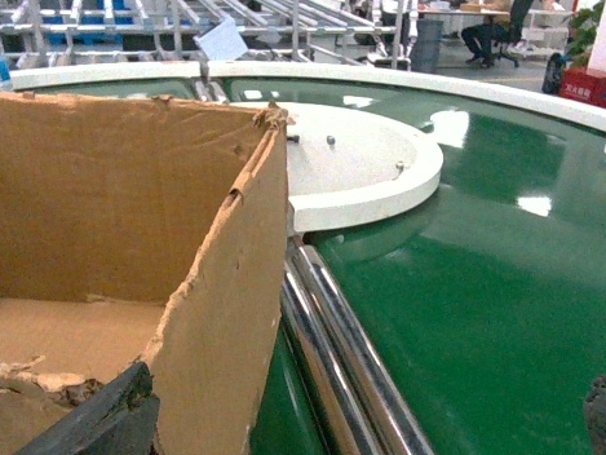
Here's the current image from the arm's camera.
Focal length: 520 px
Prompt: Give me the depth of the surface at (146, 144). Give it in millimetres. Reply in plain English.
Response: The camera is separated from the surface at (146, 144) by 428 millimetres.

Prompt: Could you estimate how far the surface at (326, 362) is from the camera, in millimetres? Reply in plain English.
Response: In camera coordinates, the surface at (326, 362) has a depth of 447 millimetres.

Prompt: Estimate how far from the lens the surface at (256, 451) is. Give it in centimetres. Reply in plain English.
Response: The z-distance from the camera to the surface at (256, 451) is 36.7 centimetres.

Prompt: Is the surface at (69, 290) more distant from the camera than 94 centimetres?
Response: no

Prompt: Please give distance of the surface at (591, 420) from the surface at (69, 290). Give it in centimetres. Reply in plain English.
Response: The vector from the surface at (591, 420) to the surface at (69, 290) has a length of 49.0 centimetres.

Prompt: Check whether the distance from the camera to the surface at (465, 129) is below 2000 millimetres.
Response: yes

